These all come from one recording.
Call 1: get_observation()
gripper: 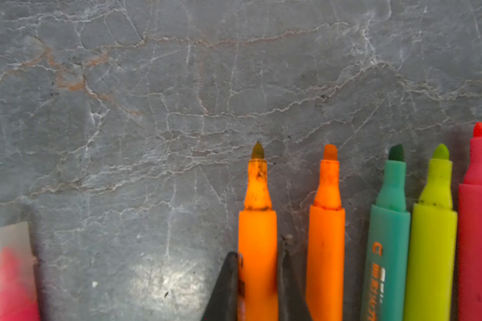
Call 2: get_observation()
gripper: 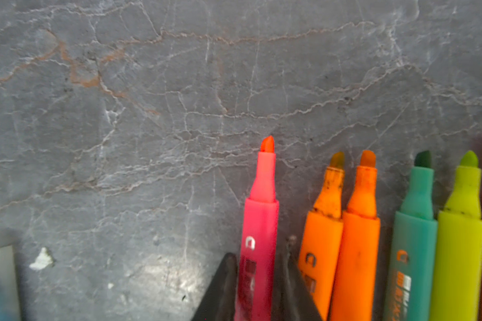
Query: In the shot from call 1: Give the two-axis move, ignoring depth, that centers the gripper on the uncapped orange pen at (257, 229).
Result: Right 0 cm, up 2 cm
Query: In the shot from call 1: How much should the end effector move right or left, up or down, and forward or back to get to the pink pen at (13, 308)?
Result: Left 10 cm, down 1 cm, back 1 cm
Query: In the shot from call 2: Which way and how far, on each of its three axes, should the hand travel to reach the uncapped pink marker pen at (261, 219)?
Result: Right 0 cm, up 2 cm, forward 0 cm
